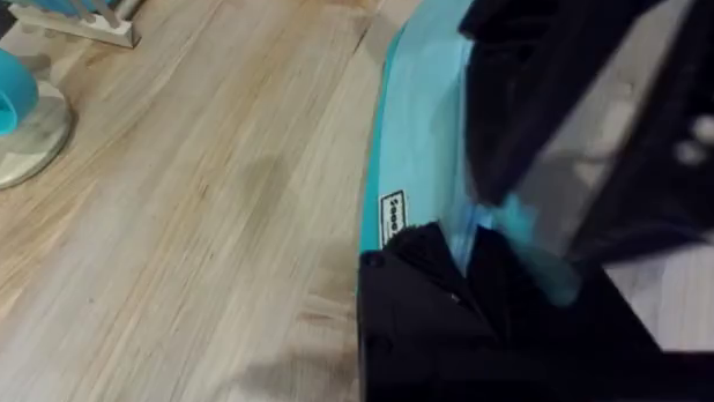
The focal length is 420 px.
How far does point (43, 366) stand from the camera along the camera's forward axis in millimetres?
261

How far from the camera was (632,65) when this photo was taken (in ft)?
1.063

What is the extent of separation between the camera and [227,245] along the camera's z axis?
28.6 cm

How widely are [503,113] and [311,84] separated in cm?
23.3

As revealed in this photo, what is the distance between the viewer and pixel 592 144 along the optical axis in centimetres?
29.8

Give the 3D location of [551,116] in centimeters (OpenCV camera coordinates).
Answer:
(5.3, -2.3, 11.6)

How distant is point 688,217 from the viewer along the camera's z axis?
95 mm

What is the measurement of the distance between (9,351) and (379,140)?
0.888ft

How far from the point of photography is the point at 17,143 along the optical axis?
0.319 metres

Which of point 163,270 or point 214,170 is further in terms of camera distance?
point 214,170

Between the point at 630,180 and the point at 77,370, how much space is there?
0.306m

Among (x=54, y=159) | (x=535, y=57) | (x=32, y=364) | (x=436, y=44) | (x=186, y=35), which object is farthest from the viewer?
(x=186, y=35)

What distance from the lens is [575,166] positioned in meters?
0.292

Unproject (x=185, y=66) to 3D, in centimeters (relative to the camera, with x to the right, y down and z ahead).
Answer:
(-14.5, -11.3, 35.3)

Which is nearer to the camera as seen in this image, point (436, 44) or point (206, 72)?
point (436, 44)

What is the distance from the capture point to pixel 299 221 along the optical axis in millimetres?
289

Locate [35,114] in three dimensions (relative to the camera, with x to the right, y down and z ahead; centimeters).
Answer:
(-25.4, -6.8, 32.9)

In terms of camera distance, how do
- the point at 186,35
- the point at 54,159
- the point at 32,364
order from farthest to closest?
the point at 186,35 > the point at 54,159 > the point at 32,364

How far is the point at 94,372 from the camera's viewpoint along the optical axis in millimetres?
257

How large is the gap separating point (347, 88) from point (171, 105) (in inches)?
5.60

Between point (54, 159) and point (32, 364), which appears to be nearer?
point (32, 364)

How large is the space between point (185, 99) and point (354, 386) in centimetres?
25.2

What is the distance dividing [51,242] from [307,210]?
0.184 meters
